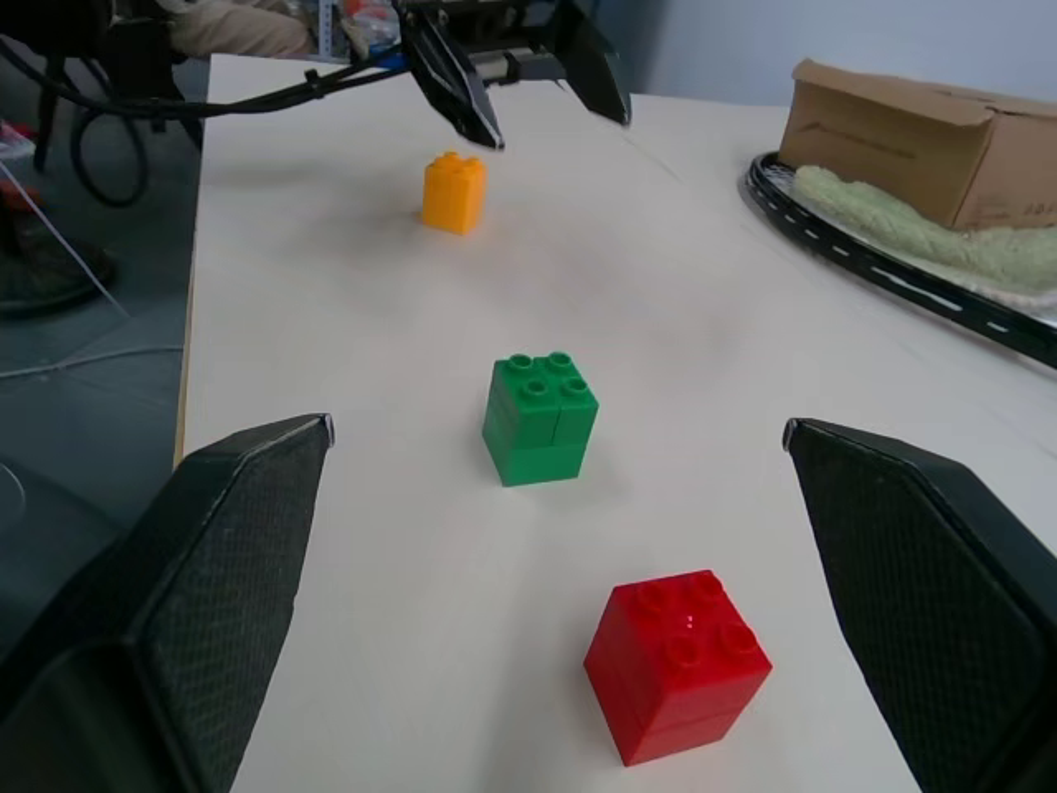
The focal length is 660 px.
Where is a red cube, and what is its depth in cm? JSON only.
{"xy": [677, 664], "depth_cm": 14.1}
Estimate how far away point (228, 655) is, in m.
0.07
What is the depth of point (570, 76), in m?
0.34
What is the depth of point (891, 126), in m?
0.50
